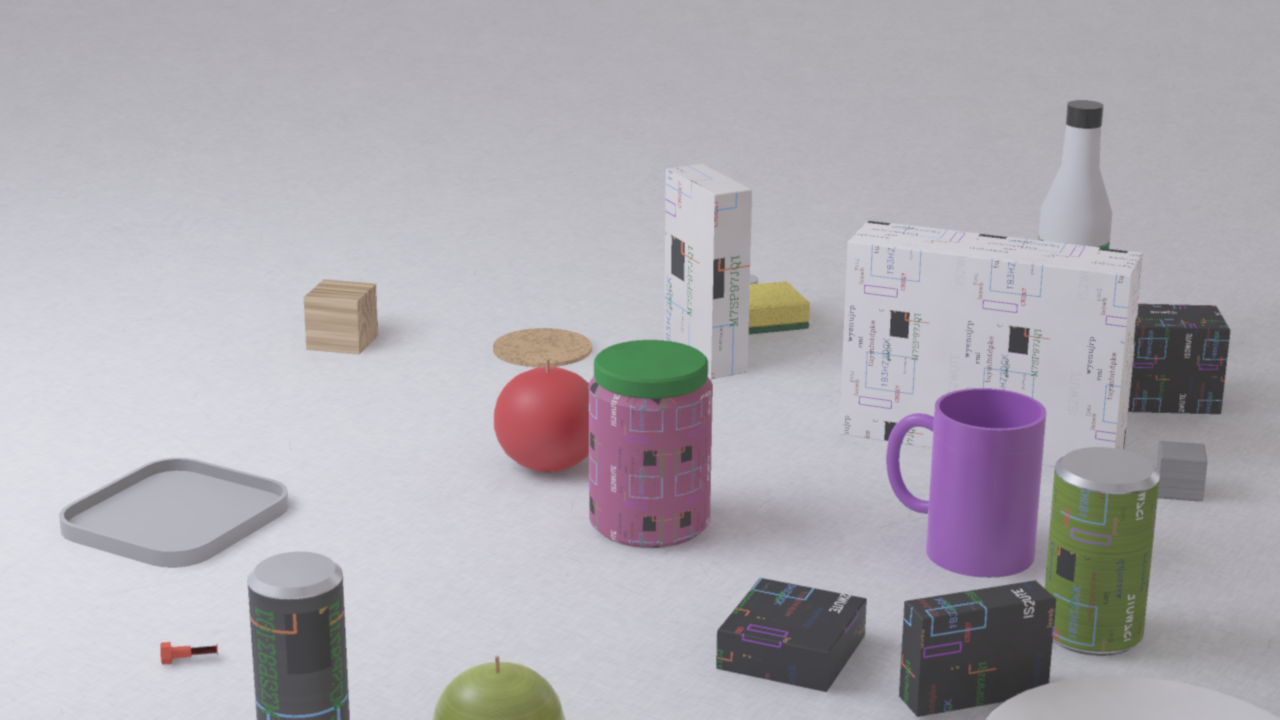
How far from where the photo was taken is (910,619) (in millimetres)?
1311

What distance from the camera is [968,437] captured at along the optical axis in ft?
4.80

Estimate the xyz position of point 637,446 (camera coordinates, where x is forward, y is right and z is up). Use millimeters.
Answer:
(1500, -2, -60)

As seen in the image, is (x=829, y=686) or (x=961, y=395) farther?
(x=961, y=395)

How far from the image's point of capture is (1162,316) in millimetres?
1771

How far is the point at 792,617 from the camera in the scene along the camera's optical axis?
137.7 centimetres

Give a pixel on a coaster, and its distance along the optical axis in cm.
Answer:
[542, 347], 189.5 cm

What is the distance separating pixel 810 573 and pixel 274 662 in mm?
441

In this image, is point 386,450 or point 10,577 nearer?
point 10,577

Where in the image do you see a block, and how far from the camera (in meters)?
[1182,470], 1.606 meters

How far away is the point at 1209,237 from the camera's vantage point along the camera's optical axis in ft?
7.26

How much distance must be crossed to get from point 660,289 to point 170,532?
64.8 cm

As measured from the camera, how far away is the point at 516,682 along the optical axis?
1.22 meters

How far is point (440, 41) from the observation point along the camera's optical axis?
3026mm

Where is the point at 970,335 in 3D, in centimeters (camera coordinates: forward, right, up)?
(165.9, 25.5, 1.9)

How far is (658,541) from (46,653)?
16.68 inches

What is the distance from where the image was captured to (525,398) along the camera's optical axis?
5.312 feet

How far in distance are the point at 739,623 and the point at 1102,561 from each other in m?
0.23
